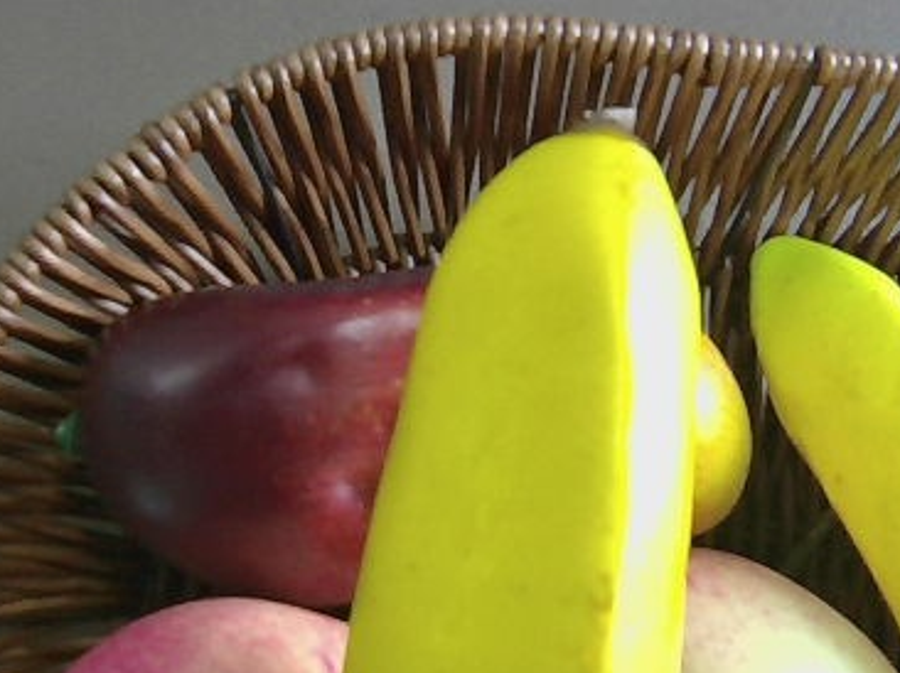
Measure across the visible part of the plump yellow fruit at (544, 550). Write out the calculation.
Actual size ≈ 3.3 cm
Edges: (370, 537), (684, 562)
Size in the image = sqrt((684 - 370)^2 + (562 - 537)^2) = 315 px
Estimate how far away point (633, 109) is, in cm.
21.6
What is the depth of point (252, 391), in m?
0.18
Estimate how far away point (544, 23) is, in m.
0.21
